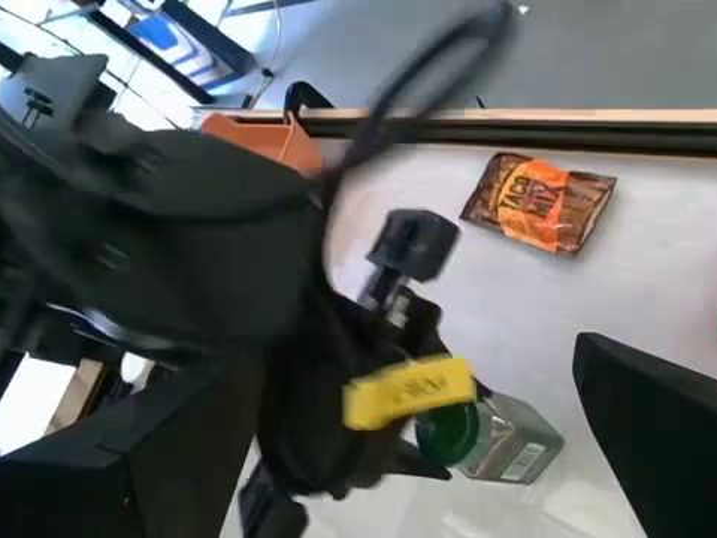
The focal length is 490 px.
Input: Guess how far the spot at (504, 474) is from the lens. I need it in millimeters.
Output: 290
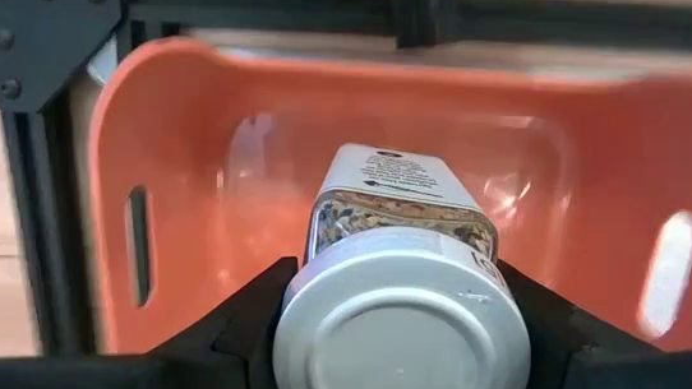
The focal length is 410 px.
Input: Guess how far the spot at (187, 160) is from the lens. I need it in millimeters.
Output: 179
